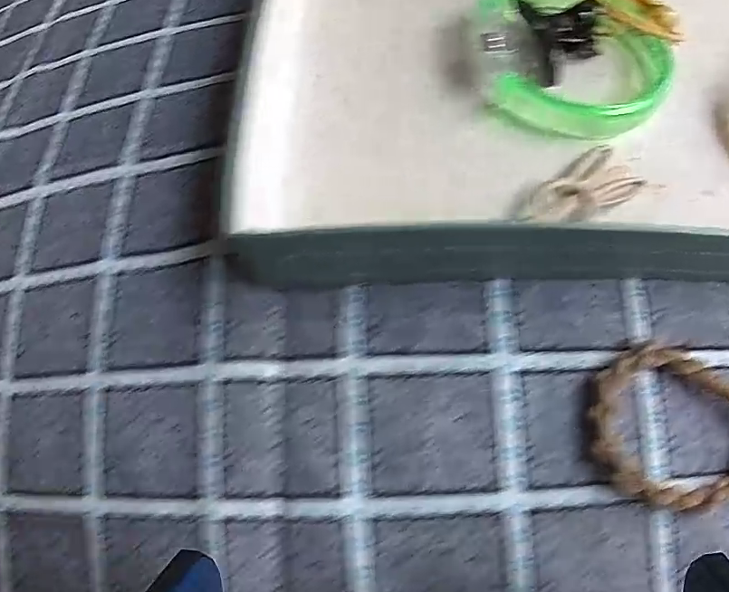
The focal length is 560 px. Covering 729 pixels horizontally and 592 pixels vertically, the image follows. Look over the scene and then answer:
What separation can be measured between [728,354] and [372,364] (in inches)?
4.48

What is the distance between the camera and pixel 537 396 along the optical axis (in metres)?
0.153

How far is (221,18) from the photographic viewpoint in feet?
0.744

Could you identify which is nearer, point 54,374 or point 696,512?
point 696,512

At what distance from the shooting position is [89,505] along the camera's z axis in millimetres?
154

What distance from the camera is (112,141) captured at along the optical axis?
0.206 m

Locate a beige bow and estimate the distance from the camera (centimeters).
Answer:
(581, 189), 17.2 centimeters

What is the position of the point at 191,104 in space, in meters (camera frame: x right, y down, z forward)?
(-0.070, -0.077, 0.207)

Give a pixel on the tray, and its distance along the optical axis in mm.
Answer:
(609, 262), 151 mm

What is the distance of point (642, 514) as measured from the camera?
0.136 meters

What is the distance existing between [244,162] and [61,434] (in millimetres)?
106

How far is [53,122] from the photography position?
217 mm

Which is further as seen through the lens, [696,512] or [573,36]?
[573,36]

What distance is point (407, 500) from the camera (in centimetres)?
14.5

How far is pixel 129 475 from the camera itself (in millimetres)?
156

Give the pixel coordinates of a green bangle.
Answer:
[572,112]

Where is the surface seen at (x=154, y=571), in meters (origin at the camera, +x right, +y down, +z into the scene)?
(-0.066, 0.078, 0.145)

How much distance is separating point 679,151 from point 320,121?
5.08 inches

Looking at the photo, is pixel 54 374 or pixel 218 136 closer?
pixel 54 374

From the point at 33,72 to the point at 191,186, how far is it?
14.2cm
